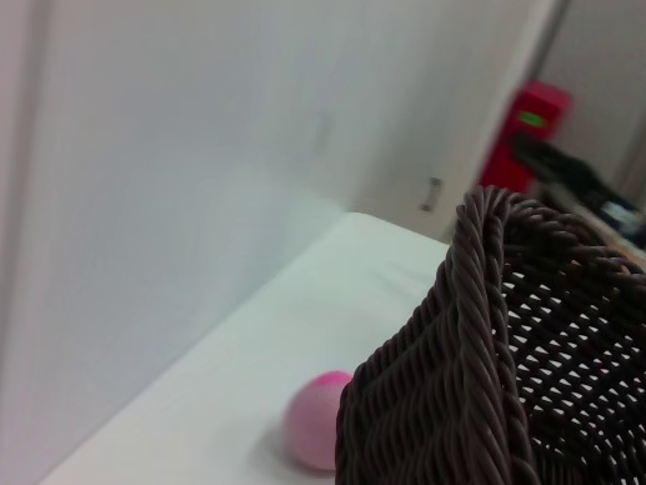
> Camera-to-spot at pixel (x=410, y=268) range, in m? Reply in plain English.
From the viewpoint of this photo, the spot at pixel (x=410, y=268) is 0.841 m away.
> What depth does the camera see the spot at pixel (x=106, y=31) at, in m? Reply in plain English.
The distance from the camera to the spot at pixel (x=106, y=31) is 0.333 m.
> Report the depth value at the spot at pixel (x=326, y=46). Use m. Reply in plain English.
The scene depth at the spot at pixel (x=326, y=46) is 0.621 m.
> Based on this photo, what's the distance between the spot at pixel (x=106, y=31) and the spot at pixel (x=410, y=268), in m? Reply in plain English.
Straight-line distance, the spot at pixel (x=106, y=31) to the spot at pixel (x=410, y=268): 0.556 m.
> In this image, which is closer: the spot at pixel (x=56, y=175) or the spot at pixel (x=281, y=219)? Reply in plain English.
Depth-wise, of the spot at pixel (x=56, y=175) and the spot at pixel (x=281, y=219), the nearer is the spot at pixel (x=56, y=175).
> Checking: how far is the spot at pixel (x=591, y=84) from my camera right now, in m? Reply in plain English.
The spot at pixel (x=591, y=84) sits 2.010 m from the camera.
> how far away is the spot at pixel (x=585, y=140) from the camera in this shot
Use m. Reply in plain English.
The depth of the spot at pixel (x=585, y=140) is 2.075 m.
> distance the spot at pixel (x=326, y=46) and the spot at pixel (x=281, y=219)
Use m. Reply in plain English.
Taking depth into account, the spot at pixel (x=326, y=46) and the spot at pixel (x=281, y=219) are 0.164 m apart.
